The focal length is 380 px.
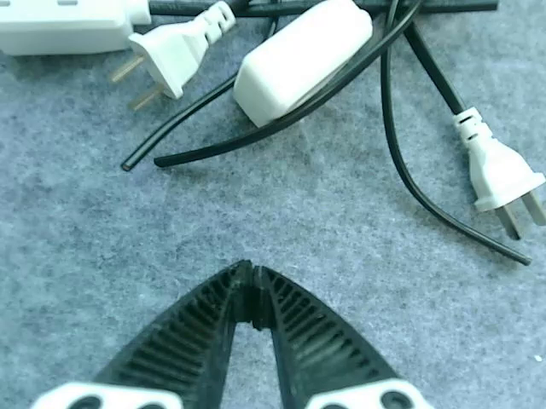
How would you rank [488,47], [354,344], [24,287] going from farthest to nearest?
1. [488,47]
2. [24,287]
3. [354,344]

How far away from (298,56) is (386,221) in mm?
71

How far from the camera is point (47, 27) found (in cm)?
14.1

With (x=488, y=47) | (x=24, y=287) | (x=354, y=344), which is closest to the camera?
(x=354, y=344)

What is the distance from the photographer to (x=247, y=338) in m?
0.141

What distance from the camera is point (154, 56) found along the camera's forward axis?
0.454 ft

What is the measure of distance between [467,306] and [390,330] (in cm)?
3.2

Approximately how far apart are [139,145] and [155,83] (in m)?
0.030

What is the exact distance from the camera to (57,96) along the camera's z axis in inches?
5.84

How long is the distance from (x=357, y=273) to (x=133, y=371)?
0.090 m

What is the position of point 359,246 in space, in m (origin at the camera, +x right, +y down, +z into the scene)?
(0.028, 0.016, 0.150)

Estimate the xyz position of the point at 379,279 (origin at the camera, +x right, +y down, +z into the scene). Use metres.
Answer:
(0.035, 0.029, 0.149)

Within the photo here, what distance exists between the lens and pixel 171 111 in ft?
0.504

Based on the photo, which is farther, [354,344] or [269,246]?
[269,246]

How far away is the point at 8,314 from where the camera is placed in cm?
13.5

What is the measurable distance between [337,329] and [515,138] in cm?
12.6

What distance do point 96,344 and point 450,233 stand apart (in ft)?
0.454

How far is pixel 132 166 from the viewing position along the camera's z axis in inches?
5.54

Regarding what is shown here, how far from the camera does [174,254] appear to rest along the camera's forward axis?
14.3cm

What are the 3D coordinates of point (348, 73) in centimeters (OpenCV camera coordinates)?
(2.1, -4.6, 13.4)

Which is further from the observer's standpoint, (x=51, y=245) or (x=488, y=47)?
(x=488, y=47)

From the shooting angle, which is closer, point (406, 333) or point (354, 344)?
point (354, 344)

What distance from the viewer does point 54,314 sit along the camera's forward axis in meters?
0.136
